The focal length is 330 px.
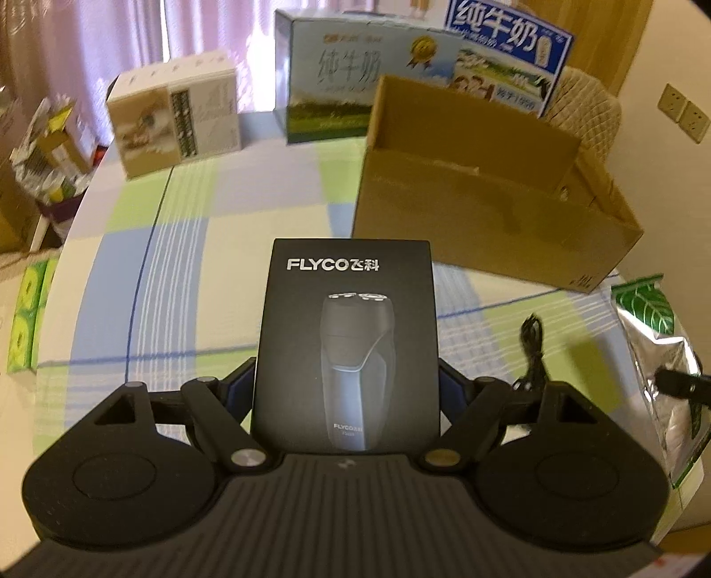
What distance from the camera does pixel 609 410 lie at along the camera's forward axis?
0.894ft

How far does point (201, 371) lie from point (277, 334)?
176 mm

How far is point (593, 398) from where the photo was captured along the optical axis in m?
0.282

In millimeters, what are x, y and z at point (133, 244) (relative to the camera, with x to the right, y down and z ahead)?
(-255, -46, 335)

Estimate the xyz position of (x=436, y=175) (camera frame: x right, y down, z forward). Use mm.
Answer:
(78, -94, 271)

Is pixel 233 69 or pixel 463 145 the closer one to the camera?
pixel 233 69

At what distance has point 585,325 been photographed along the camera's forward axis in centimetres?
34.2

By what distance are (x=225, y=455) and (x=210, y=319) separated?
0.851 ft

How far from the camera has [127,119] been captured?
0.325m

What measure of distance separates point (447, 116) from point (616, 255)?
0.983ft

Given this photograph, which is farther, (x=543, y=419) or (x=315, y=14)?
(x=315, y=14)

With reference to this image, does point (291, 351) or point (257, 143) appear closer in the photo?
point (291, 351)

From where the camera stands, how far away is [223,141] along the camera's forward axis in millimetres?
430

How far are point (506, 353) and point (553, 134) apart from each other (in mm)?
347

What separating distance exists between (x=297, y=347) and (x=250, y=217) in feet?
0.935

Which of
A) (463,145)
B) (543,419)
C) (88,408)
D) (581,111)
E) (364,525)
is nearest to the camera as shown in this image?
(364,525)

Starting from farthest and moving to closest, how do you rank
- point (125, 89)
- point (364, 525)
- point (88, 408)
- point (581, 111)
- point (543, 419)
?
point (581, 111) → point (125, 89) → point (88, 408) → point (543, 419) → point (364, 525)

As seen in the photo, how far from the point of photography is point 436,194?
0.288 metres

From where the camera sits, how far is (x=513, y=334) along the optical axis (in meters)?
0.326

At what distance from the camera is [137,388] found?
0.265 feet

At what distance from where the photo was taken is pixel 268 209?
0.391 m

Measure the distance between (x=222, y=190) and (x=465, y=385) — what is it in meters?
0.391

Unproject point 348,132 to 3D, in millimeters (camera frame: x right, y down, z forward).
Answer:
(2, -243, 495)
